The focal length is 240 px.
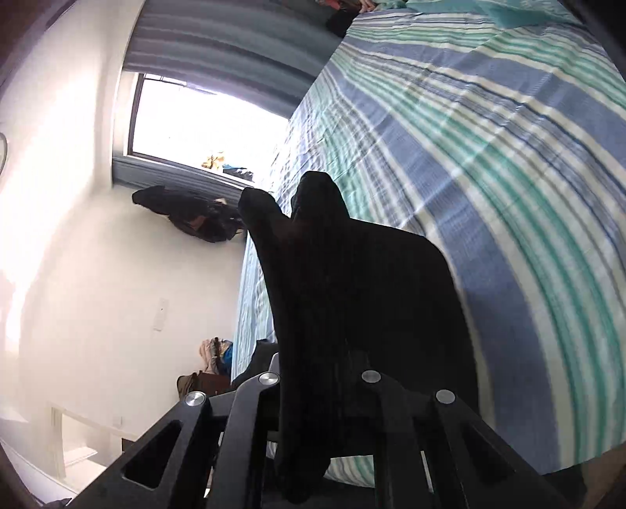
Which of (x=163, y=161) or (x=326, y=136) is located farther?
(x=163, y=161)

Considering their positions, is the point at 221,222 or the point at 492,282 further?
the point at 221,222

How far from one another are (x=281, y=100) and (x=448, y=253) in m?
2.346

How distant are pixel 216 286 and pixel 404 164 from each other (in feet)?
8.191

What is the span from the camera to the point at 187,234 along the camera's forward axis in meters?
2.543

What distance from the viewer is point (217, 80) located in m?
1.615

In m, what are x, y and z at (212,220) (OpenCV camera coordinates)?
(-1.186, -0.539, 2.490)

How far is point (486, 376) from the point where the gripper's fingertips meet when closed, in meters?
0.143

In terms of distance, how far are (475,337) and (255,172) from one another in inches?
139.02

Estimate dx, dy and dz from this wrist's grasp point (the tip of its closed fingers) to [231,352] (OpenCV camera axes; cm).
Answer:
(-71.9, 66.2, 168.0)

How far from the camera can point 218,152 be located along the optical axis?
296.0 centimetres

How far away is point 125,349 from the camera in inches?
61.78

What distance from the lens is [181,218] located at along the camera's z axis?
234.8 centimetres

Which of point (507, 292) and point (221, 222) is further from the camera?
point (221, 222)

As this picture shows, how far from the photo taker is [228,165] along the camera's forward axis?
10.097 feet

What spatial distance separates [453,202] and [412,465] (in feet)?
0.813

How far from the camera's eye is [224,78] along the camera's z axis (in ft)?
5.304

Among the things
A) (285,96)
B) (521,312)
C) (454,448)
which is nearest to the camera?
(454,448)

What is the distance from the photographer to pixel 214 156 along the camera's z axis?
2.895m

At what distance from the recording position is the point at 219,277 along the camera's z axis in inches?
99.86

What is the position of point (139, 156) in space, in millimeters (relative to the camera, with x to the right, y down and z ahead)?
(-2408, -1503, 2306)

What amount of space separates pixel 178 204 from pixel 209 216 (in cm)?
40.6

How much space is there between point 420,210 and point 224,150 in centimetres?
346.4

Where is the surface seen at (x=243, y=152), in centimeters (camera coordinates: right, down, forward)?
(-107.6, -166.4, 306.0)

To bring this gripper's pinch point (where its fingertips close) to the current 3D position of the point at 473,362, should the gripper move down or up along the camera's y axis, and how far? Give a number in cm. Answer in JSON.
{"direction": "down", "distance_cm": 4.0}

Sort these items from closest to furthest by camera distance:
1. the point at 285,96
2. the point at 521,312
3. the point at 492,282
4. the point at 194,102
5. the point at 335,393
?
1. the point at 335,393
2. the point at 521,312
3. the point at 492,282
4. the point at 285,96
5. the point at 194,102

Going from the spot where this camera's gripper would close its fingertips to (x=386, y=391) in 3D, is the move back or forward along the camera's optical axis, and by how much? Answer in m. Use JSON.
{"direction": "back", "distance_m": 0.058}
